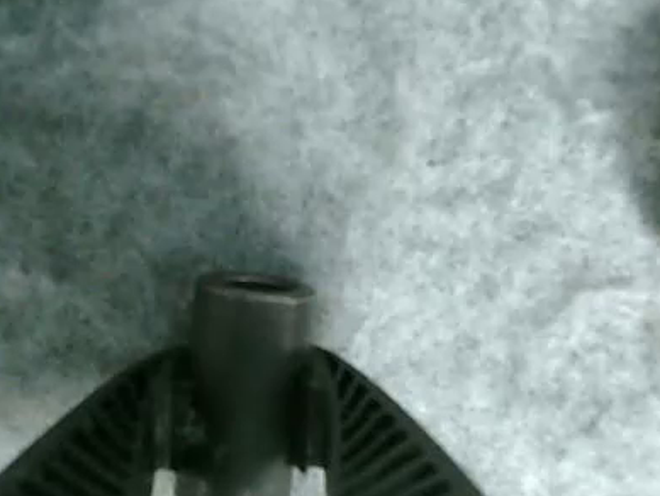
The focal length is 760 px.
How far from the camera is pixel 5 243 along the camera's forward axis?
0.378ft

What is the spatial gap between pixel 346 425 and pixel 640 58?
0.075 meters

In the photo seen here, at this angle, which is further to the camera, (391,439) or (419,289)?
(419,289)

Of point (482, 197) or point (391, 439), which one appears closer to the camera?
point (391, 439)

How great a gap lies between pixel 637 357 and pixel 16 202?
10.1cm

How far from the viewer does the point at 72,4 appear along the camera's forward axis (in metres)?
0.115

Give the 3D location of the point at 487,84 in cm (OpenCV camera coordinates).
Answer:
(2.5, -2.6, 12.3)

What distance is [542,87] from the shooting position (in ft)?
0.406

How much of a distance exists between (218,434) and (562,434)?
56mm

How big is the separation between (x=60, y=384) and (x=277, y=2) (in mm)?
68

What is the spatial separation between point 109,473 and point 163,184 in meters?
0.044

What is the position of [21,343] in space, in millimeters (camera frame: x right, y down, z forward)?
(-48, 15, 116)

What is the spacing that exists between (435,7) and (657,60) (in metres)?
0.037

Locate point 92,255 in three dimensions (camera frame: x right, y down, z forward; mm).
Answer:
(-37, 1, 117)

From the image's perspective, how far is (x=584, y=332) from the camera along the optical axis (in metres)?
0.126

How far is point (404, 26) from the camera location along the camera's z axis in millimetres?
121

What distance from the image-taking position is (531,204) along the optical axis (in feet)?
0.407

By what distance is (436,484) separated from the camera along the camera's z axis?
9.4 centimetres

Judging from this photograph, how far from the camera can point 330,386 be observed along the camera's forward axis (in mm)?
109

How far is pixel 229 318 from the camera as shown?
0.105m
